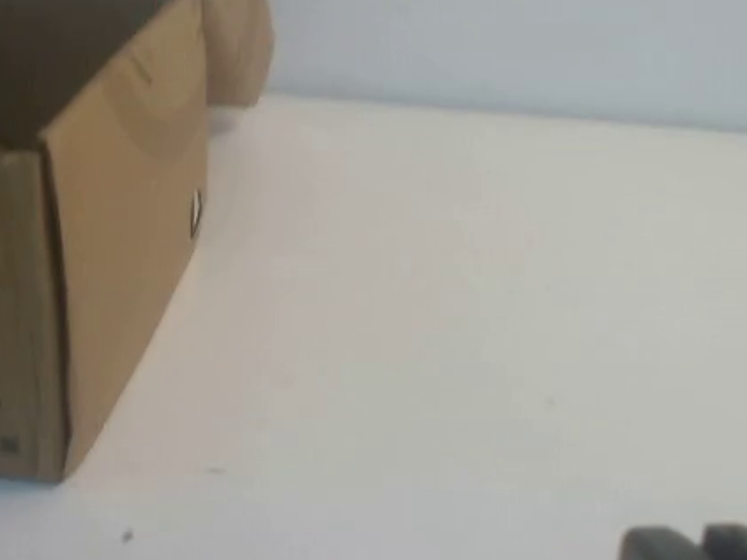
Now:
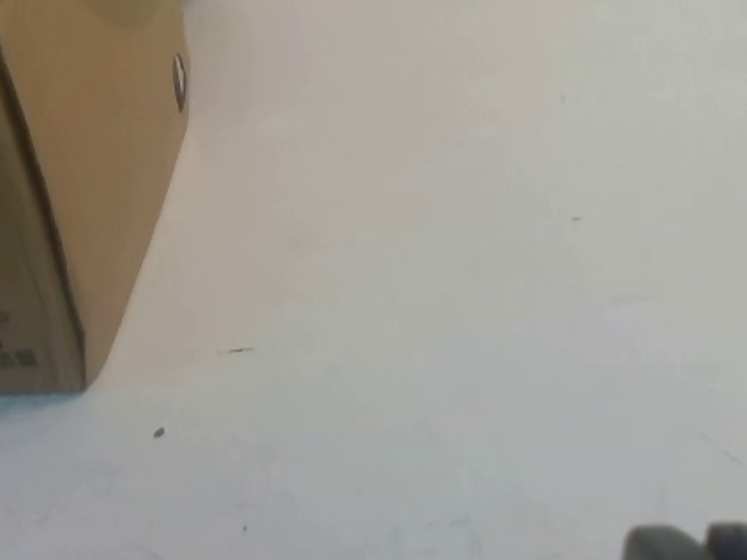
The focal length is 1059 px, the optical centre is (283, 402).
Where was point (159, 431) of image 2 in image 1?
[127, 535]
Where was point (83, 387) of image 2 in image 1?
[59, 480]
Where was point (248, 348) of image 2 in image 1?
[221, 469]
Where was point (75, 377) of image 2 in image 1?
[53, 469]
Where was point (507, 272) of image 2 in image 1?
[473, 438]
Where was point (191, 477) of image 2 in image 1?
out of view
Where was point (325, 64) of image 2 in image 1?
[329, 212]
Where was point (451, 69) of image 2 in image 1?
[444, 239]
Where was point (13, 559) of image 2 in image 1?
out of view
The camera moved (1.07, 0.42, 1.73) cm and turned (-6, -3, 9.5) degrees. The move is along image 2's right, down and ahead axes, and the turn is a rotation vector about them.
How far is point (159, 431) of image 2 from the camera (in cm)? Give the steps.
Same point in image 1: (127, 535)
Lens distortion: small
With the camera's turn undone = (127, 535) rotated by (6, 3, -9.5) degrees = (199, 442)
Disparity in x = 199 - 159 = 40 px
Pixels from centre = 199 - 283 = -84 px
Depth = (focal length · move right - pixels from centre · move ahead) / disparity = (1059 · 1.07 - (-84) · 1.73) / 40 = (1133.13 - (-145.32)) / 40 = 1278.45 / 40 = 32.0 cm
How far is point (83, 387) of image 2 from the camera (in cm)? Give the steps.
Same point in image 1: (59, 480)
Lens distortion: small
With the camera's turn undone = (59, 480) rotated by (6, 3, -9.5) degrees = (123, 400)
Disparity in x = 123 - 83 = 40 px
Pixels from centre = 123 - 283 = -160 px
Depth = (focal length · move right - pixels from centre · move ahead) / disparity = (1059 · 1.07 - (-160) · 1.73) / 40 = (1133.13 - (-276.8)) / 40 = 1409.93 / 40 = 35.2 cm
